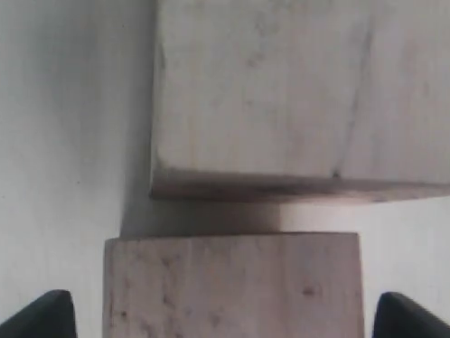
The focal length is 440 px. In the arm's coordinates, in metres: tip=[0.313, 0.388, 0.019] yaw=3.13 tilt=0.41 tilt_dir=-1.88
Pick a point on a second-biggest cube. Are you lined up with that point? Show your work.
Second-biggest cube: at (230, 334)
Spot straight below the gripper: (221, 317)
Gap right in the image ≈ -0.001 m
Gap up in the image ≈ 0.002 m
Image right, in the arm's axes = (cos(yaw), sin(yaw)) = (cos(3.13), sin(3.13)) = (-1.000, 0.012)
Image up, in the arm's axes = (-sin(yaw), cos(yaw)) = (-0.012, -1.000)
Move = gap right × image right + gap up × image up = -0.001 × (-1.000, 0.012) + 0.002 × (-0.012, -1.000) = (0.001, -0.002) m
New position = tip + move = (0.313, 0.388) + (0.001, -0.002) = (0.314, 0.386) m
Distance to move = √(0.001² + (-0.002)²) = 0.002 m
Lined up (within 0.02 m)? 0.002 < 0.02, so yes
